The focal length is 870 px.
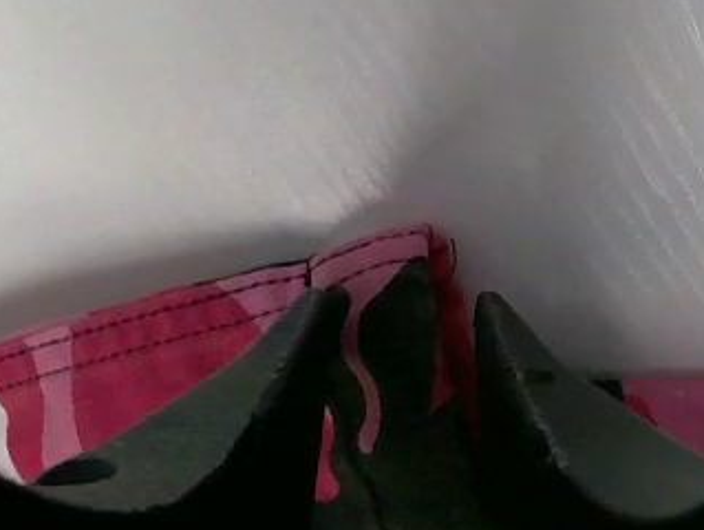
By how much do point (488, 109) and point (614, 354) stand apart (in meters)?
0.053

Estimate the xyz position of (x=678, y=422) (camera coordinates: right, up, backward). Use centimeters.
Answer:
(5.8, -2.8, -15.1)

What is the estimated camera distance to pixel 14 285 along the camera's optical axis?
20.6 centimetres

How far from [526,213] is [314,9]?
0.051 meters

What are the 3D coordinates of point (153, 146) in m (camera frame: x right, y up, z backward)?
(-0.039, 0.023, -0.171)

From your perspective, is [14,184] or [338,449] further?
[14,184]

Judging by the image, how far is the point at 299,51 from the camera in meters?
0.150

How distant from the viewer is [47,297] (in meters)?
0.204

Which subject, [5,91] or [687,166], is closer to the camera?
[687,166]

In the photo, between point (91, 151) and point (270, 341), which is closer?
point (270, 341)

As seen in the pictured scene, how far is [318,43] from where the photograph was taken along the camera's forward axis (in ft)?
0.483

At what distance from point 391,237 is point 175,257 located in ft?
0.173

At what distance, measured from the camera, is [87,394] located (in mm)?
184

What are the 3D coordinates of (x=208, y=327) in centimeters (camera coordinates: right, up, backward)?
(-2.7, -1.2, -17.1)

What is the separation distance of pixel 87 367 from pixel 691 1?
0.135 meters

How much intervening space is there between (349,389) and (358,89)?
5.1cm

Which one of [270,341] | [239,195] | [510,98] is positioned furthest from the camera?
[239,195]

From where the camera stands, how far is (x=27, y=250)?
19.8 cm

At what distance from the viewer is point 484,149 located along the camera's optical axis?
0.484ft

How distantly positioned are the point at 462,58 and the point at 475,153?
0.017m

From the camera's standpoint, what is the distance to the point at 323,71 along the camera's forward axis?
5.91 inches

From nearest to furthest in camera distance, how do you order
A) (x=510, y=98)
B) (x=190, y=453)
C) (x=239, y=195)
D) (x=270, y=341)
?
(x=190, y=453) < (x=270, y=341) < (x=510, y=98) < (x=239, y=195)

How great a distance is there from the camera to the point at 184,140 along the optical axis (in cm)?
16.8
